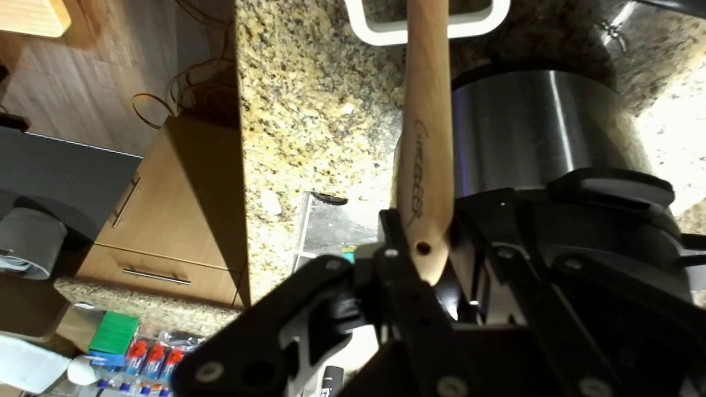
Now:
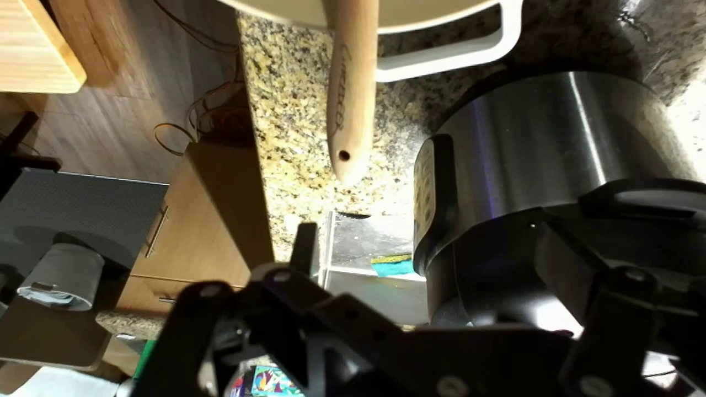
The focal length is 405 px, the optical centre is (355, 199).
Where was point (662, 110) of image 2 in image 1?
[632, 120]
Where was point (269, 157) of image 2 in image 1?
[251, 129]
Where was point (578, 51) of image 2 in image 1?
[560, 53]
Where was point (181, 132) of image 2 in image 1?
[160, 105]
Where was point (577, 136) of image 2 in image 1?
[551, 128]
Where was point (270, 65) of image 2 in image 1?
[262, 33]
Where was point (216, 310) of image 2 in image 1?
on the gripper
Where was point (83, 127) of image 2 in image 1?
[57, 88]
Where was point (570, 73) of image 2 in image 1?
[551, 71]
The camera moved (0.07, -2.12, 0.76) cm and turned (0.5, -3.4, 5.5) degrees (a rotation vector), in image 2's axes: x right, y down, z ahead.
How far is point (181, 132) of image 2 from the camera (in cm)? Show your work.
Same point in image 1: (160, 105)
Lens distortion: small
With the camera's turn undone = (160, 105) rotated by (-0.5, 3.4, -5.5) degrees = (181, 129)
Disparity in y = 129 - 132 = -3 px, too small to triangulate
Depth by eye ≈ 178.7 cm
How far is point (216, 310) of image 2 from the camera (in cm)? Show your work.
Same point in image 1: it moves with the camera, so can't triangulate
Depth by eye ≈ 10.0 cm
